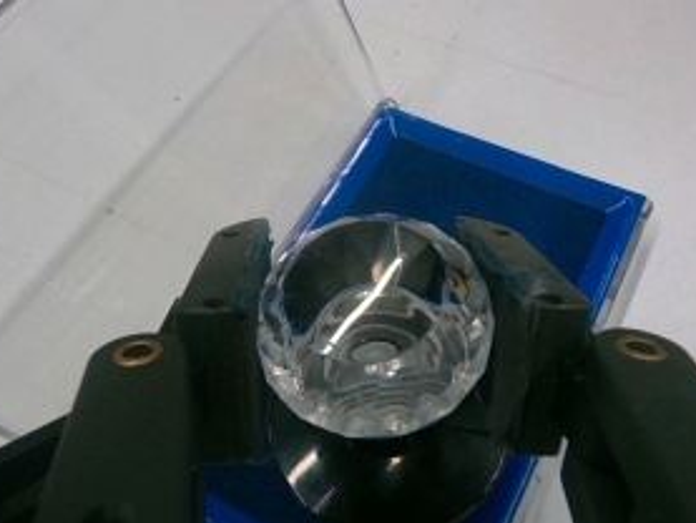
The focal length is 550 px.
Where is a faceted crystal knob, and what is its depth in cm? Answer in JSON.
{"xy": [375, 320], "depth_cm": 9.8}
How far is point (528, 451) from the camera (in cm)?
9.0
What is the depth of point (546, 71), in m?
0.195
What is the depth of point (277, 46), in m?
0.214
